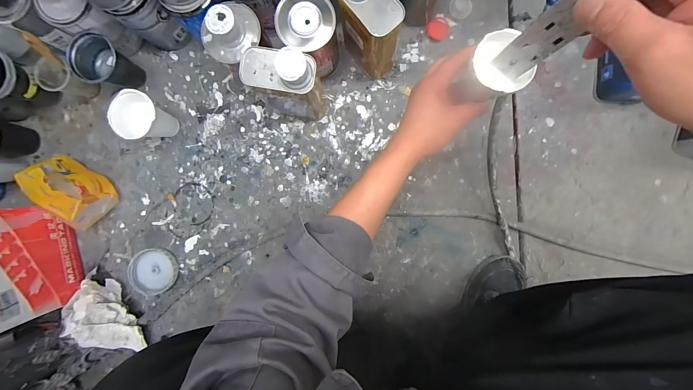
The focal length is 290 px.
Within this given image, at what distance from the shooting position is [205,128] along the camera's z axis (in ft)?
2.10

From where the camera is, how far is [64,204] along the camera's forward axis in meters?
0.59

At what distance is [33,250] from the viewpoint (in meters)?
0.59

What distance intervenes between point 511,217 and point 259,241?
1.774ft

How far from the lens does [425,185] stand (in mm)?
618

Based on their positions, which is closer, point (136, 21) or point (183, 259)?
point (136, 21)

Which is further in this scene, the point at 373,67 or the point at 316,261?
the point at 373,67

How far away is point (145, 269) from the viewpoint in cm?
65.1

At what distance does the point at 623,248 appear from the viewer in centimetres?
60.0

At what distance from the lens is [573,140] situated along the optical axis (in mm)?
601

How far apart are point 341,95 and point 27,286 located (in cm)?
73.8

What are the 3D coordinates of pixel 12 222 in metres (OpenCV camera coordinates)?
(-0.637, 0.053, 0.556)

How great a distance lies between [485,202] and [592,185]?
0.23 metres

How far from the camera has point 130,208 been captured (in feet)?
2.19

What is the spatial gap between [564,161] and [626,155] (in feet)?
0.38

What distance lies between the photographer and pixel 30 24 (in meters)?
0.56

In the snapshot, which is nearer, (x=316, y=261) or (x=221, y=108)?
(x=316, y=261)

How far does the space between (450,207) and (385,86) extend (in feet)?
0.94

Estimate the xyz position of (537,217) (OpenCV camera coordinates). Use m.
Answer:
(0.400, 0.048, 0.611)

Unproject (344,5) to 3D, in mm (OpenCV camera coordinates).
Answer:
(-3, -294, 453)

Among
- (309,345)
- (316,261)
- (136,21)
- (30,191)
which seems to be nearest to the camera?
(309,345)

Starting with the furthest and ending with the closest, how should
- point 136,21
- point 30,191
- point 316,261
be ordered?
1. point 30,191
2. point 136,21
3. point 316,261

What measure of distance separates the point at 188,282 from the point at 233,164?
284 millimetres
